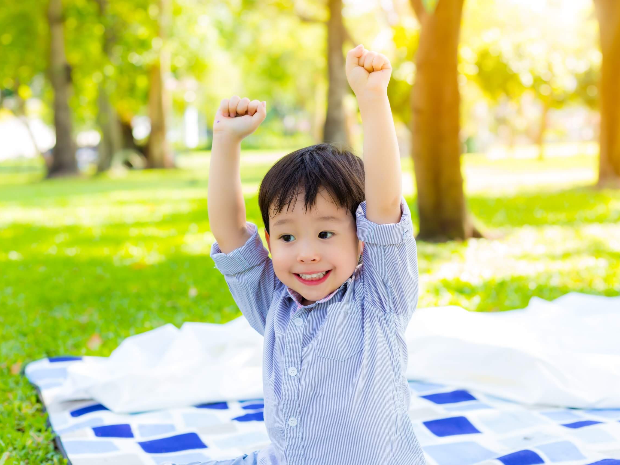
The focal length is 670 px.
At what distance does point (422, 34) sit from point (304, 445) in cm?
546

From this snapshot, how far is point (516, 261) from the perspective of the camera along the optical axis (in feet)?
18.9

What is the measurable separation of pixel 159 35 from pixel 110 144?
12.2ft

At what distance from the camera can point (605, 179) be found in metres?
11.4

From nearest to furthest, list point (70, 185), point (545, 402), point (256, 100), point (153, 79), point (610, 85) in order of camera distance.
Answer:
point (256, 100), point (545, 402), point (610, 85), point (70, 185), point (153, 79)

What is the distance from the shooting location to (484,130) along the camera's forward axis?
41.6m

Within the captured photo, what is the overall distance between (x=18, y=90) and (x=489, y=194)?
66.2 ft

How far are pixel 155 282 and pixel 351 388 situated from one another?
3839mm

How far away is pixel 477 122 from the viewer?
42968 mm

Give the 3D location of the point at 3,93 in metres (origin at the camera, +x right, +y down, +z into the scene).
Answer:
(-12.53, -5.69, 27.90)

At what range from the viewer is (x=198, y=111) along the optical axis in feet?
200

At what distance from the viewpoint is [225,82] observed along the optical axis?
1719 inches

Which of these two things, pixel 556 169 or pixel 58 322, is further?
pixel 556 169

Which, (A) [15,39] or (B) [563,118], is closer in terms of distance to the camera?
(A) [15,39]

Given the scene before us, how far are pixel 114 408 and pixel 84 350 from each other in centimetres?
93

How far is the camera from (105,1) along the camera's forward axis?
18.4 metres

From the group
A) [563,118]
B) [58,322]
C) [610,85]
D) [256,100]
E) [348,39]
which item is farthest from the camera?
[563,118]

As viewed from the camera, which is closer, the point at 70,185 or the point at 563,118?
the point at 70,185

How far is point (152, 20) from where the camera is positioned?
19.0 m

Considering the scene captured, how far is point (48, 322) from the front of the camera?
4286 mm

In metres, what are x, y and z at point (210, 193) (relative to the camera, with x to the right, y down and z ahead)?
(-0.30, -0.12, 2.00)

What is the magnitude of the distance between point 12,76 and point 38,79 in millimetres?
7831

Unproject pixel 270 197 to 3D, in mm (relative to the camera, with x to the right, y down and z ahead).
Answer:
(-107, -94, 1842)
